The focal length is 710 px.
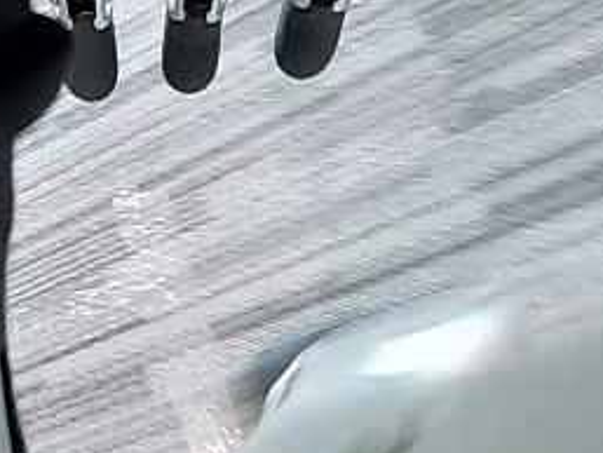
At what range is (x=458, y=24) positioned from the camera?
54.4 cm

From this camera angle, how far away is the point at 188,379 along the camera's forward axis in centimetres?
58.8

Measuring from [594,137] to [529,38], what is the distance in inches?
3.12

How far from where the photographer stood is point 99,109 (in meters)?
0.600

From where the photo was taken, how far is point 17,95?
2.12 inches

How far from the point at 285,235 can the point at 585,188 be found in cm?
20.4

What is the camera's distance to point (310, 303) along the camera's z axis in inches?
22.30

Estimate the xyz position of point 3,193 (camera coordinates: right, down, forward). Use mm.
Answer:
(-26, -3, 60)

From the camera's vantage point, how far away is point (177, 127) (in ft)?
1.923

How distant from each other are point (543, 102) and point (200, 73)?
1.269 feet

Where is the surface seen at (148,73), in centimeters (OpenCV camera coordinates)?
(-12.8, -13.0, 59.0)

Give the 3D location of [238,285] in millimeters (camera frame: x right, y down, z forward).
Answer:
(-51, 47, 578)

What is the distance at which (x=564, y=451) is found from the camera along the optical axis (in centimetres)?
18.0

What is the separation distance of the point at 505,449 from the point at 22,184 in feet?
1.748

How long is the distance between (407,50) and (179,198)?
21.1 cm

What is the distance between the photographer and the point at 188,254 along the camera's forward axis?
0.586 meters

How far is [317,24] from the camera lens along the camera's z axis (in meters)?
0.171

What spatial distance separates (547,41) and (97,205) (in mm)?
367
